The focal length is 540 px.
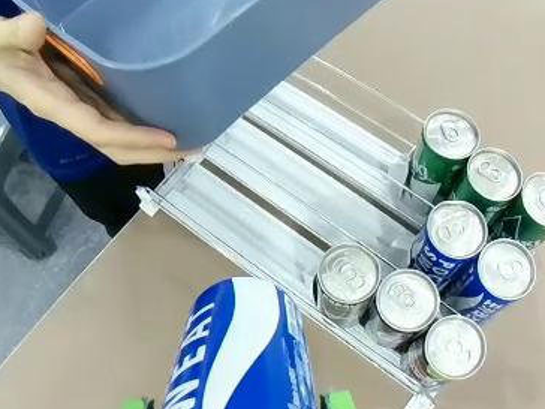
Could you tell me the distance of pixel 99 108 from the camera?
32.8 centimetres

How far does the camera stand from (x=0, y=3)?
43.7 cm

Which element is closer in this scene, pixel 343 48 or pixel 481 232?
pixel 481 232

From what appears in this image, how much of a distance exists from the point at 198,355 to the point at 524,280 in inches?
13.52

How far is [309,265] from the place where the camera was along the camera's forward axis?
564 mm

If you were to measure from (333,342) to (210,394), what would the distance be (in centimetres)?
42.4

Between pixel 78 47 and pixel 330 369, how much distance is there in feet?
1.28

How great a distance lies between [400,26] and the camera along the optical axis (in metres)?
0.69

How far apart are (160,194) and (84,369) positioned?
0.702 ft

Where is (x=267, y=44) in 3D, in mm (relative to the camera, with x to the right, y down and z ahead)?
(-2, -96, 314)

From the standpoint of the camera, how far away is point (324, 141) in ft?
2.04

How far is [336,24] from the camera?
14.32 inches

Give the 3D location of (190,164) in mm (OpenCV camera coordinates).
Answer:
(-94, -47, 619)

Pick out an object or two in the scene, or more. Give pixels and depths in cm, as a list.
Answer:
- dispenser [285,182]: 60.4 cm

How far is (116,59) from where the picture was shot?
0.38 m

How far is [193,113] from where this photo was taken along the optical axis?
31.4 cm

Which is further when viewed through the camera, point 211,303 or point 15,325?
point 15,325

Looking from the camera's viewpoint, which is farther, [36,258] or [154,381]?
[36,258]
